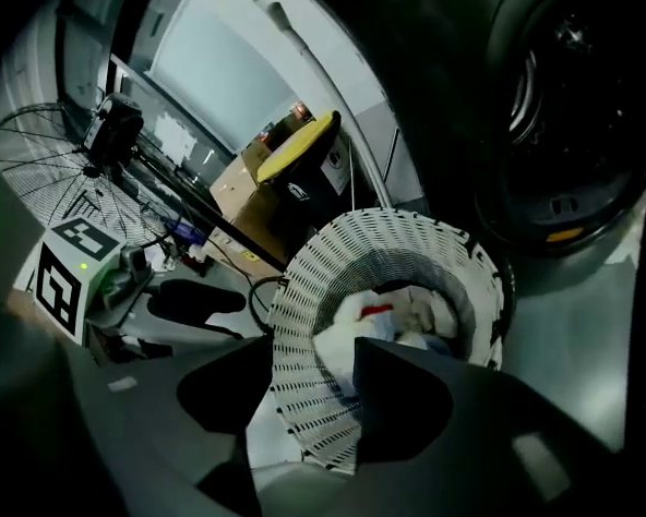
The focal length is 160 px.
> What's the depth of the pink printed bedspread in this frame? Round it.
pink printed bedspread not found
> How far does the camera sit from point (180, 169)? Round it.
138cm
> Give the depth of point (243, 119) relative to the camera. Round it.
96cm
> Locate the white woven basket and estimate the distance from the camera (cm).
(307, 300), 40cm
